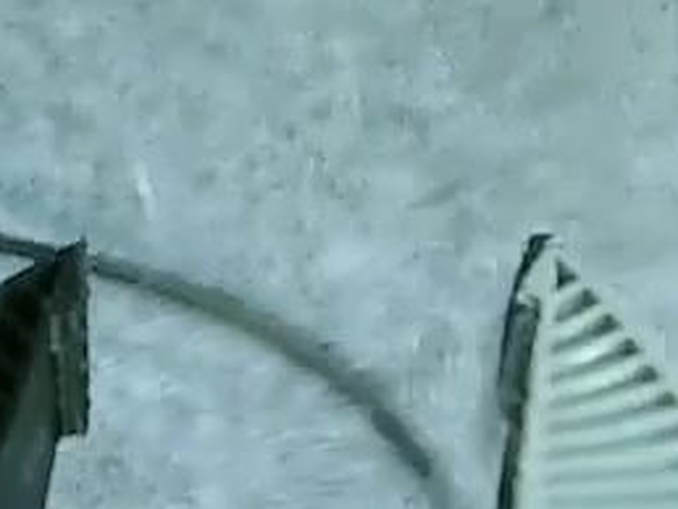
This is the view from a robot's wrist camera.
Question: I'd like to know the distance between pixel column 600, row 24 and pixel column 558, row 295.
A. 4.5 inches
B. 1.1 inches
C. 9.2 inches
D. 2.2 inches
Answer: A. 4.5 inches

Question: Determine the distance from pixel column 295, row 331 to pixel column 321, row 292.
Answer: 0.3 inches

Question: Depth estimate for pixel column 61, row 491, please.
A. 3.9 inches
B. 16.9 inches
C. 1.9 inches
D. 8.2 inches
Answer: D. 8.2 inches

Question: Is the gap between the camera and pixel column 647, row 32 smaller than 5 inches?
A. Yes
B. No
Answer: B. No

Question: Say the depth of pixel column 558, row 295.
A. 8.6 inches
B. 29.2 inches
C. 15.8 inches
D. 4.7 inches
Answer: D. 4.7 inches

